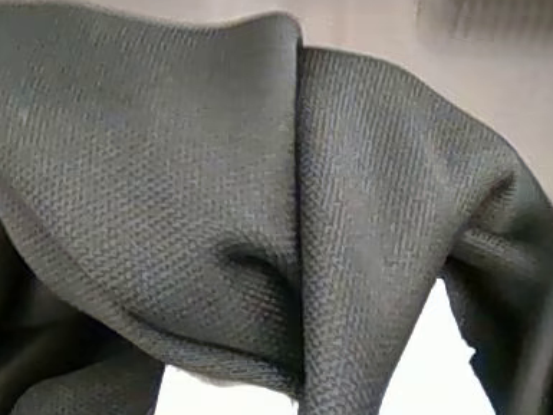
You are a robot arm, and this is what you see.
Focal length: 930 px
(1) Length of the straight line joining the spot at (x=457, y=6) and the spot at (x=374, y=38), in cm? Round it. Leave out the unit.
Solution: 6
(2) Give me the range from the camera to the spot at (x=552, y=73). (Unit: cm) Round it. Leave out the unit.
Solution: 70
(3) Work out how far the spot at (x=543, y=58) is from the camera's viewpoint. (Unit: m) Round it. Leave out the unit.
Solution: 0.70
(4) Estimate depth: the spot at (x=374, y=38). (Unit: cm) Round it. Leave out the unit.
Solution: 72
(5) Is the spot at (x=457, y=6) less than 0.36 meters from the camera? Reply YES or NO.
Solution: NO
